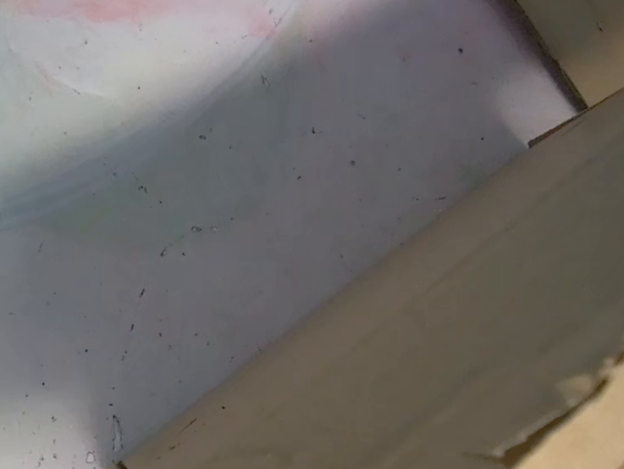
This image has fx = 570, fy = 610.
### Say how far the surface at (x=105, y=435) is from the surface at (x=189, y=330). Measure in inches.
2.5 in

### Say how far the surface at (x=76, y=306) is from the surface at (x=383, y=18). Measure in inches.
9.3 in

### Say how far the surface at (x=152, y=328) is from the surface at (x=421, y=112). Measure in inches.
7.6 in

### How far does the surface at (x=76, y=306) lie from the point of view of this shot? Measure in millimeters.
It's roughly 267 mm from the lens.

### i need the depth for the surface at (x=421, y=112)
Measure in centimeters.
It's about 36.1 cm away.

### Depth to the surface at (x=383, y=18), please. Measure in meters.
About 0.375 m.

